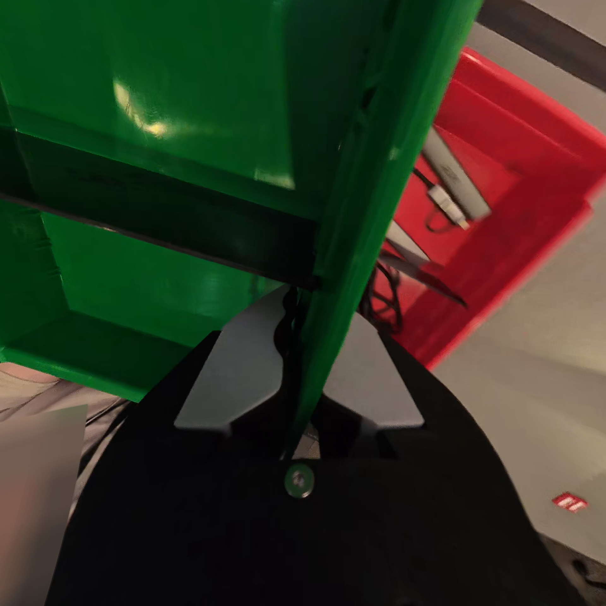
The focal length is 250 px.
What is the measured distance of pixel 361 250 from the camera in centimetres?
5.7

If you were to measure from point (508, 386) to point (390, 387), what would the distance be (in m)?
0.42

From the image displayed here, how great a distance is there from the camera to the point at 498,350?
35.4 cm

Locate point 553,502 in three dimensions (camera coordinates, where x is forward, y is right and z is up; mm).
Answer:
(492, 486, -387)

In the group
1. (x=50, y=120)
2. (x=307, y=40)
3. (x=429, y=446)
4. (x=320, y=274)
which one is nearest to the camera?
(x=429, y=446)

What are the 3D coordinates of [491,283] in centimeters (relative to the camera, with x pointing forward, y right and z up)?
(24.0, 17.7, 1.8)

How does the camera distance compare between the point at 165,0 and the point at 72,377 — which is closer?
the point at 165,0

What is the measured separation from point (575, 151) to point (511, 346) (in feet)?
0.81

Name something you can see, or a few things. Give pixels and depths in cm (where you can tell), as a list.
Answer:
- red plastic bin (511,249): 23.5 cm
- thin black usb-c cable (440,200)
- flat grey hub (456,177): 27.2 cm

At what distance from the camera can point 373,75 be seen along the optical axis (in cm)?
7.2

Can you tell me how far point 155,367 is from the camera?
19.2 cm

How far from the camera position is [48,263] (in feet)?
0.60

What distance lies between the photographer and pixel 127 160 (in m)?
0.14

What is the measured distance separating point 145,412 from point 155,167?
0.14 m

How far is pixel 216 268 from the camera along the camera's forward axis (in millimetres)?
170

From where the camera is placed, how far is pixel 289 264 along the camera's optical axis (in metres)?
0.10

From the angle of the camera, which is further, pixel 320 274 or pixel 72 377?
pixel 72 377

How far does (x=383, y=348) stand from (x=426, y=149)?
0.28 meters
